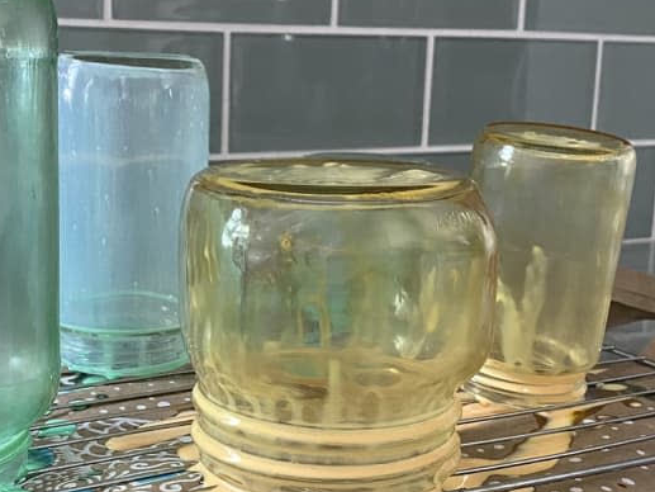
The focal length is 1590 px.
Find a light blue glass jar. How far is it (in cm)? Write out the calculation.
Location: (127, 207)
Opposite edges: (114, 377), (134, 55)
Size in the image = √((134 - 114)² + (377 - 55)²) = 323 px
True size ≈ 12.6 cm
Distance from the camera = focal length · true size / size in the image = 1590 · 12.6 / 323 = 62.0 cm
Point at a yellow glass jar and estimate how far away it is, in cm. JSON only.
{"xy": [335, 325], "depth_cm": 49.2}
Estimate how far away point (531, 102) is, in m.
0.916
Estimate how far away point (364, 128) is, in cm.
85.5
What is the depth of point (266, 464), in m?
0.497
